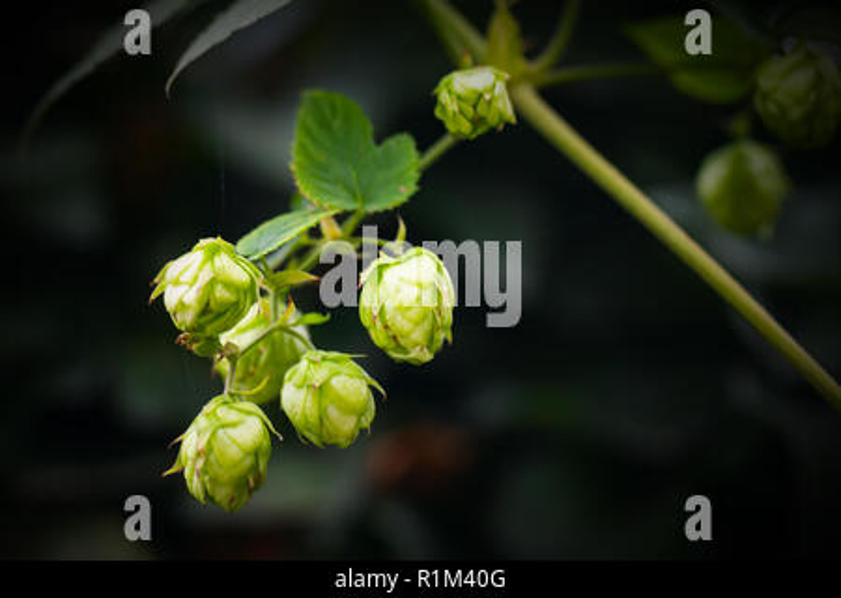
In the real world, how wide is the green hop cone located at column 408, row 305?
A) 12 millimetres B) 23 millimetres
B
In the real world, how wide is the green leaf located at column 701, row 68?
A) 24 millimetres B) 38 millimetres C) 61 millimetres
A
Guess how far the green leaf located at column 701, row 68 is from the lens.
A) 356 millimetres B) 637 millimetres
A
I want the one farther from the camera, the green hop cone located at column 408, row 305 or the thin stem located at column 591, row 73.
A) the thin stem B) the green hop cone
A
